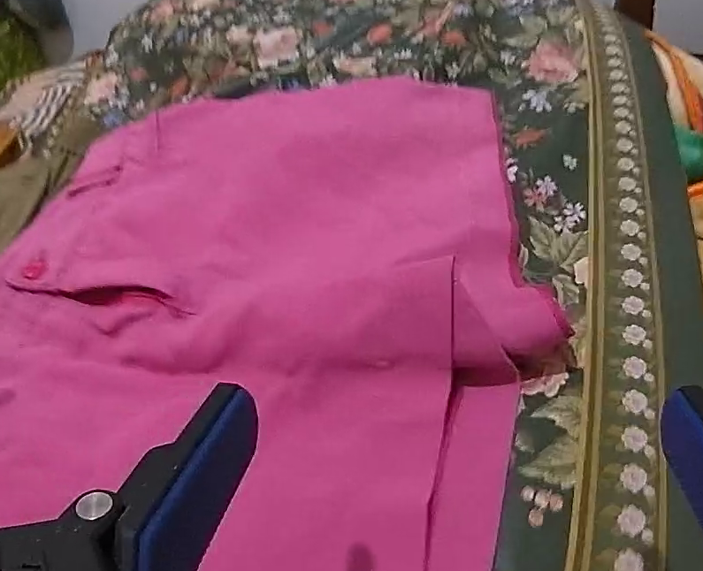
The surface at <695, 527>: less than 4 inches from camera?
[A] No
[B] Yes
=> A
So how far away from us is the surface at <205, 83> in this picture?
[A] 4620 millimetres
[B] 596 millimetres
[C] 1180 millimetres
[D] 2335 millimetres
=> B
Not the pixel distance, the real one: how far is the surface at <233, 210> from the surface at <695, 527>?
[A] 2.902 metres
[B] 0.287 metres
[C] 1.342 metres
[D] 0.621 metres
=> B
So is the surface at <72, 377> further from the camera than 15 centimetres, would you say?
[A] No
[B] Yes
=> B
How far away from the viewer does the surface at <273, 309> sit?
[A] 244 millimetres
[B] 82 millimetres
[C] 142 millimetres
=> A
